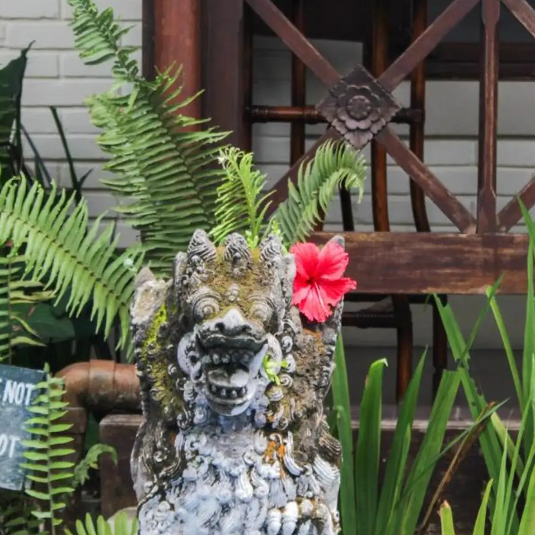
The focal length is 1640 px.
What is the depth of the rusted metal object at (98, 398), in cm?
458.6
